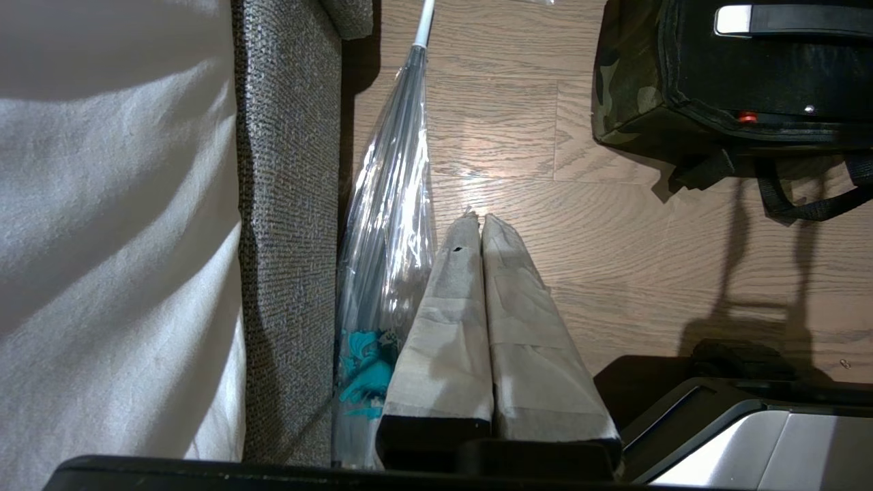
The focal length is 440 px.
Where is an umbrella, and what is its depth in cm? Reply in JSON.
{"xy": [392, 204], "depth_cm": 54.1}
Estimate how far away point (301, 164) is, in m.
0.340
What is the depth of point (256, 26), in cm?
26.8
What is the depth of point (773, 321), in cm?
57.2
